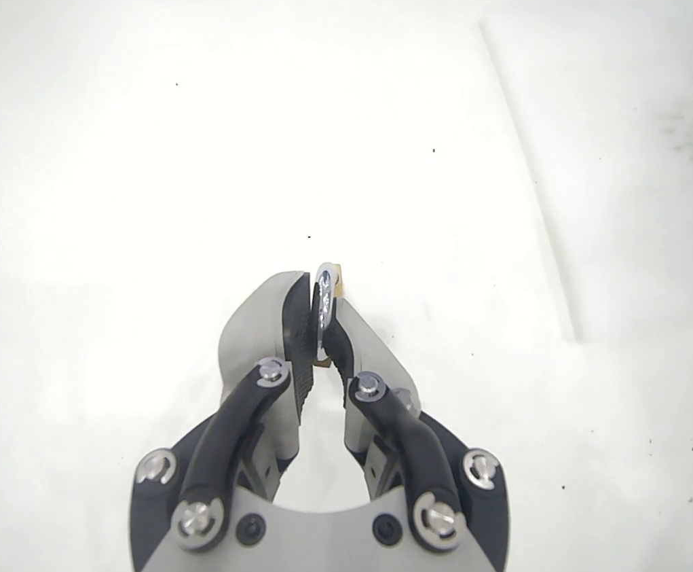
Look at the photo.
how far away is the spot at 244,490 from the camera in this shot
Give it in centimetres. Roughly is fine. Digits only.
6
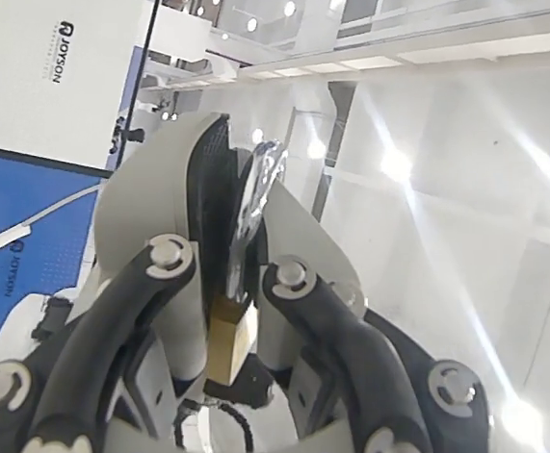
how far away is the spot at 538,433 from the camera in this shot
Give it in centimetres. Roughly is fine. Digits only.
417
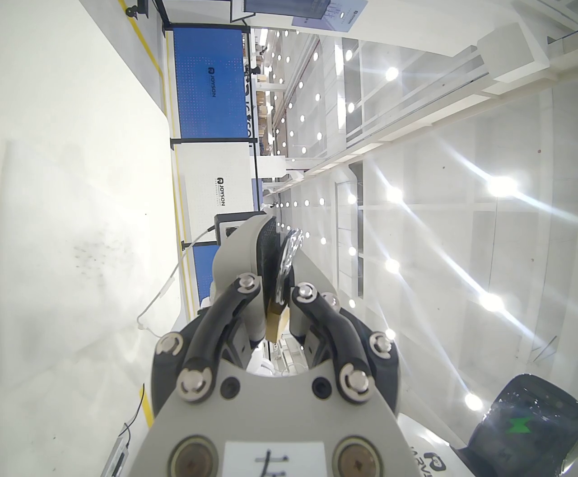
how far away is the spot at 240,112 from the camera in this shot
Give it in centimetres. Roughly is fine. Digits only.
277
